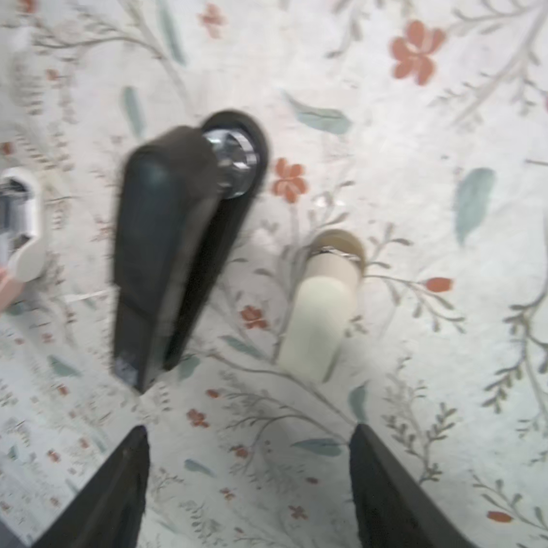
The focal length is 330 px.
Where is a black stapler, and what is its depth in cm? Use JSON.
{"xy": [194, 175], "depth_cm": 10.3}
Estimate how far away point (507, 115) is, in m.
0.12
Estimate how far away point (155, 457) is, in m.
0.27
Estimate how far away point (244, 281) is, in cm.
17.7
